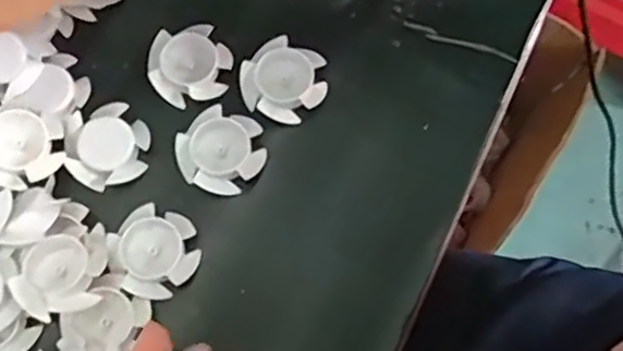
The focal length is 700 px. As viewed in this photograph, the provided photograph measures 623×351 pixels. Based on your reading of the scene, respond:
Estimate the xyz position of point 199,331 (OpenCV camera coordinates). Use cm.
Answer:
(-5.0, 7.0, 31.2)

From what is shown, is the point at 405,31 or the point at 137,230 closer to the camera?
the point at 137,230

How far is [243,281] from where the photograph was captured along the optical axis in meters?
0.32

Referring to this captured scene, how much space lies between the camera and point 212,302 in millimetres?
317

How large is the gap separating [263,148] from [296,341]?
0.296ft

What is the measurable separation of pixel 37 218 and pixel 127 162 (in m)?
0.05

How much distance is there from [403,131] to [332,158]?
37 millimetres

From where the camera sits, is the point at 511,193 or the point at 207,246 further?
the point at 511,193

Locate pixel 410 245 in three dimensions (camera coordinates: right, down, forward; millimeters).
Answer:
(45, 33, 335)

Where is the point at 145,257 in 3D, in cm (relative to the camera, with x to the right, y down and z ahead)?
(-7.5, 3.7, 31.0)

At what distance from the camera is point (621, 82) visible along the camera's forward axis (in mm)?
1171

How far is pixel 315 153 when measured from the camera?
338mm

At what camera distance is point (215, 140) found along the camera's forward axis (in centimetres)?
32.9

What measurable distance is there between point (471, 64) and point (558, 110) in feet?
2.31

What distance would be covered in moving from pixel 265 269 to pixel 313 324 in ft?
0.11

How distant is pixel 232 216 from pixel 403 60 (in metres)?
0.12

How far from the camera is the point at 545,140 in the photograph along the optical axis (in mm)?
1004

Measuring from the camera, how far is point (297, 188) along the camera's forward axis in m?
0.33

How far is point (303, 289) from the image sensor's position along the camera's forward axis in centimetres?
32.8

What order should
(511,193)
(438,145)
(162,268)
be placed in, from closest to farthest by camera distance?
(162,268) → (438,145) → (511,193)

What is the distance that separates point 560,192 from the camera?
1.12 meters

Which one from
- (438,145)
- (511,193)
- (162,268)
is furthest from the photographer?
(511,193)
